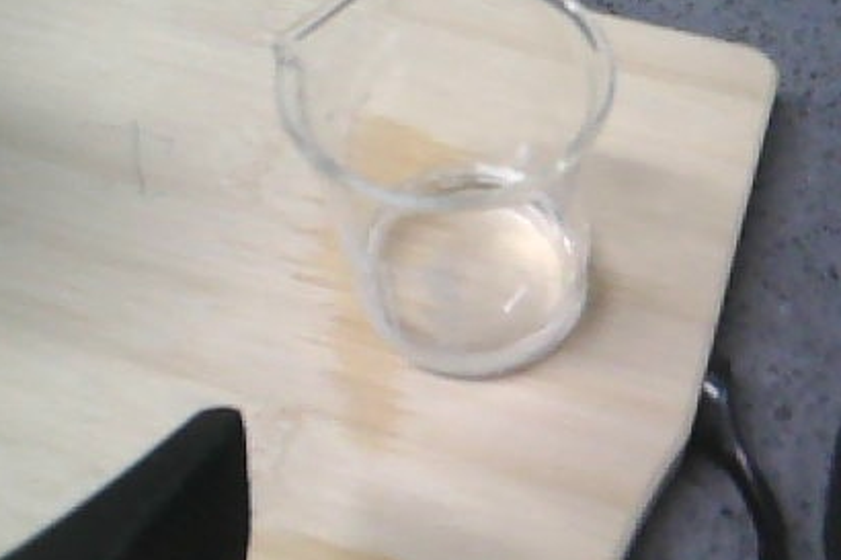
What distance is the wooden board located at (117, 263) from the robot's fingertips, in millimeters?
I'd put it at 117 mm.
